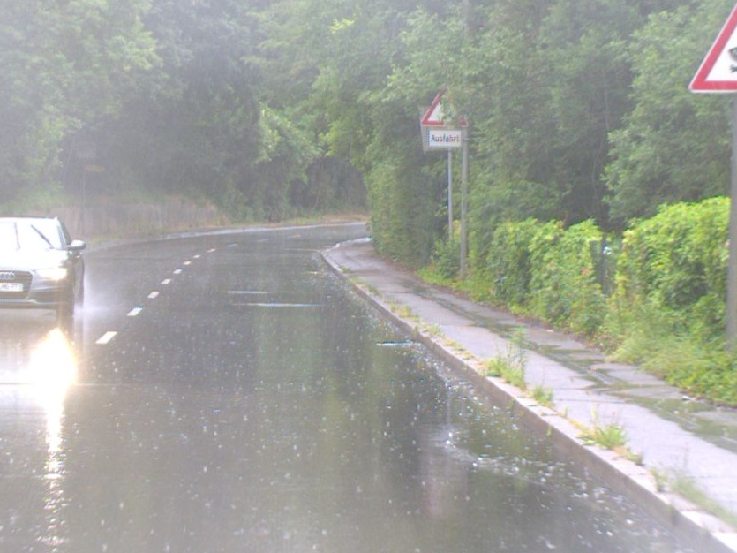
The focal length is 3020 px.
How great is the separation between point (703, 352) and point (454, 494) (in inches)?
1087

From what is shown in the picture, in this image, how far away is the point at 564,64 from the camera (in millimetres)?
46146

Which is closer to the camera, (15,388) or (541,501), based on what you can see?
(15,388)

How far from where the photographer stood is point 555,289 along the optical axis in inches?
1685

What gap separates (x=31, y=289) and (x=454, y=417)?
483 inches

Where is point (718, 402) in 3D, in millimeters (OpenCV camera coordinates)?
(2711, 967, 23464)

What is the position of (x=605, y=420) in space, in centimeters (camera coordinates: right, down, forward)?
(166, 101, 2130)

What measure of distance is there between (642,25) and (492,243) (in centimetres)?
999

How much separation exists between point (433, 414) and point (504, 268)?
506 inches

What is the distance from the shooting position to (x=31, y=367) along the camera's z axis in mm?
43339

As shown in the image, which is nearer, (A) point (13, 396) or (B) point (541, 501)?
(A) point (13, 396)

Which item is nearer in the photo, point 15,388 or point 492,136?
point 15,388

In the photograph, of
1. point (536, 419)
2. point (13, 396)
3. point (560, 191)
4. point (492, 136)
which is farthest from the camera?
point (492, 136)

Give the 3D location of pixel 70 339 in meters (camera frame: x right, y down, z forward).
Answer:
(-4.29, 0.90, 43.44)

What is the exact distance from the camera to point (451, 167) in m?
64.2

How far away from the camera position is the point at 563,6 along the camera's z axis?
4723 centimetres

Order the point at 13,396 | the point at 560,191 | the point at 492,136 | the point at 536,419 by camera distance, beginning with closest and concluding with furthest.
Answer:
the point at 536,419
the point at 13,396
the point at 560,191
the point at 492,136

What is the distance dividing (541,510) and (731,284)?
75.5 ft

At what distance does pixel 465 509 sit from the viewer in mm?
53410

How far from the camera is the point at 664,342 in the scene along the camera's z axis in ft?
94.3

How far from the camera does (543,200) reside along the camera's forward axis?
1882 inches

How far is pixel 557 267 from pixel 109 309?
23.3 feet

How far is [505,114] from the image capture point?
50.9 meters
